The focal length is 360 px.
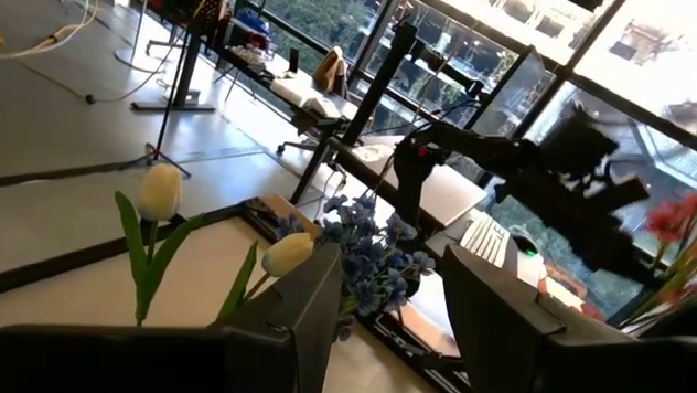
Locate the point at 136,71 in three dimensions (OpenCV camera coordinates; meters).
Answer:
(-1.801, -1.062, 3.025)

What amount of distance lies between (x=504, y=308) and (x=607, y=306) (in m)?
3.43

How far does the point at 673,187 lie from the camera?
7.986 feet

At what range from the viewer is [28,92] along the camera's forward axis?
2166mm

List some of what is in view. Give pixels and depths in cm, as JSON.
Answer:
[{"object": "white buds", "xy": [161, 191], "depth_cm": 28.1}, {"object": "blue blooms", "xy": [370, 247], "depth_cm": 40.3}]

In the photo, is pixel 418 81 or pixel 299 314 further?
pixel 418 81

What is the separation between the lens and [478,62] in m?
2.87

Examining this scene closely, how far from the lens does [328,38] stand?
3.27 metres

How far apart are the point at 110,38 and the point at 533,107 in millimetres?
3726

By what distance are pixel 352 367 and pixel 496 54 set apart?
2.84m

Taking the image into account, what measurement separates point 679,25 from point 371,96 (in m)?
2.44

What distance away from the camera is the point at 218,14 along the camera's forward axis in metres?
2.04

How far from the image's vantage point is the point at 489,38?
2.78 m

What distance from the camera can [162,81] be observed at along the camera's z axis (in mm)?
3037

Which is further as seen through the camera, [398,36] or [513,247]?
[513,247]

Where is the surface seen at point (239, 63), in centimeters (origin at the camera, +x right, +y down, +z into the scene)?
(-61.0, -74.5, 200.8)

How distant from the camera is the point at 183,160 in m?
2.34

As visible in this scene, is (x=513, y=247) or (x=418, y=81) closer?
(x=513, y=247)
